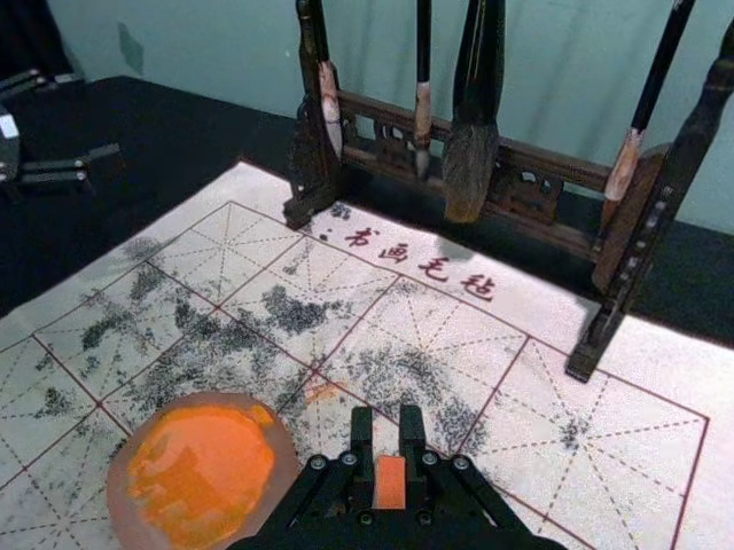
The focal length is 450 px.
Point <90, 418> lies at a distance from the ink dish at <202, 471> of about 10.1 cm.
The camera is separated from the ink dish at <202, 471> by 23.0 cm.
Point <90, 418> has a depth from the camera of 27.9 cm.
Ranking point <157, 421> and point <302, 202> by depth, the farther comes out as point <302, 202>.
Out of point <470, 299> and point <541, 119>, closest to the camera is point <470, 299>.
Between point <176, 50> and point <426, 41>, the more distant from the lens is point <176, 50>.
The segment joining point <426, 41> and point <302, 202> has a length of 17.7 cm.
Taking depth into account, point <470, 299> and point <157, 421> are 21.0 cm apart.
